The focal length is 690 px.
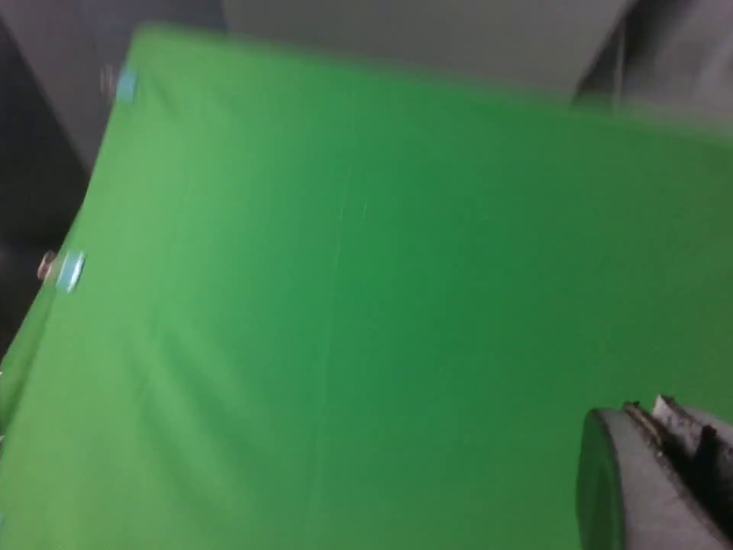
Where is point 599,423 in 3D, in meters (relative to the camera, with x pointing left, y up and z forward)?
(-0.037, -0.023, 0.107)

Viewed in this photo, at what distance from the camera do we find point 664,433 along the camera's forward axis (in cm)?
10.4

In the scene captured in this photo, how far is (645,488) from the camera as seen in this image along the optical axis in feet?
0.296

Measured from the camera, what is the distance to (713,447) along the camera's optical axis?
0.098 meters

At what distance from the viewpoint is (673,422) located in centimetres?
10.6

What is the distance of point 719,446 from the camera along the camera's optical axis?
9.9cm

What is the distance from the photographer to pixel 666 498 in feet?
0.288

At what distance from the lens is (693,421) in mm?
105

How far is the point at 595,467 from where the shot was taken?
10.8 cm

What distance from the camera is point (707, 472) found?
3.75 inches
